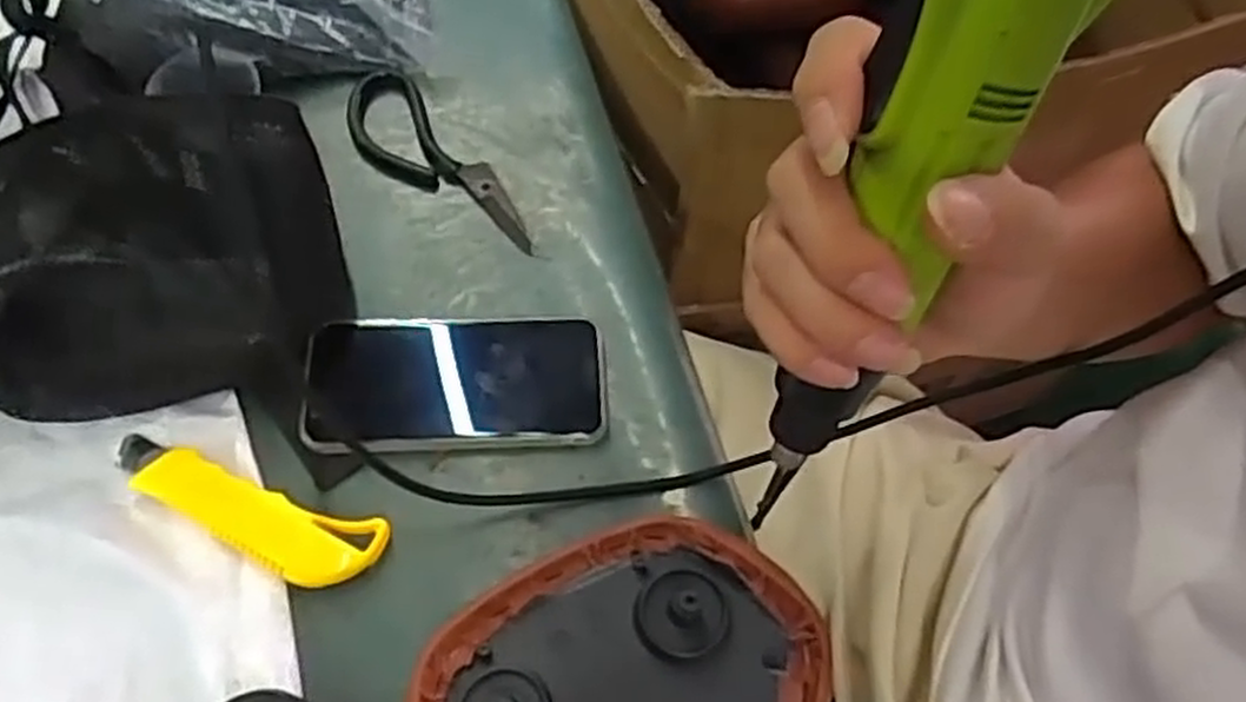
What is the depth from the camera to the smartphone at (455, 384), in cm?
50.8
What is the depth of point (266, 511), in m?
0.46
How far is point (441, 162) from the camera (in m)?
0.56
